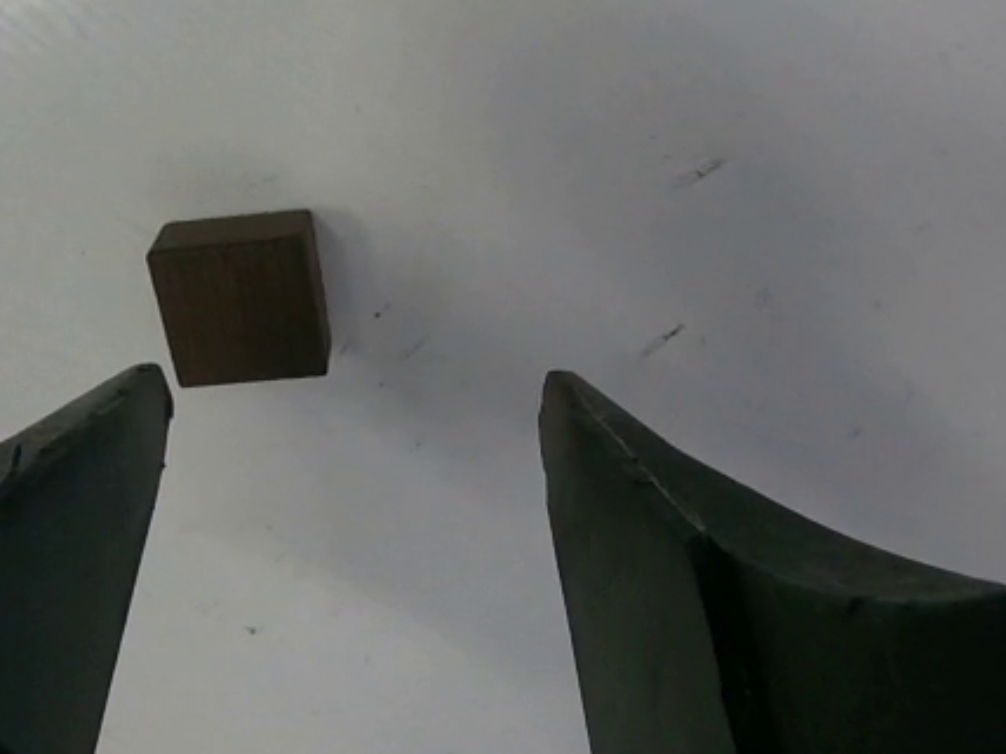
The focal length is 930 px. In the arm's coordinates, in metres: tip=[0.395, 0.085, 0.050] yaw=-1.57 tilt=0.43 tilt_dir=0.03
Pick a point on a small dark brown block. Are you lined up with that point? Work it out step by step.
Small dark brown block: pixel (240, 299)
Where the gripper would land: (361, 279)
Offset right in the image ≈ -0.021 m
Offset up in the image ≈ 0.003 m
Image right, in the arm's axes = (cos(yaw), sin(yaw)) = (cos(-1.57), sin(-1.57)) = (0.001, -1.000)
Image up, in the arm's axes = (-sin(yaw), cos(yaw)) = (1.000, 0.001)
Move = offset right × image right + offset up × image up = -0.021 × (0.001, -1.000) + 0.003 × (1.000, 0.001) = (0.003, 0.021) m
Target = tip + move = (0.395, 0.085) + (0.003, 0.021) = (0.398, 0.106) m
Distance to move = √(0.003² + 0.021²) = 0.021 m
Lined up (within 0.02 m)? 0.021 ≥ 0.02, so no
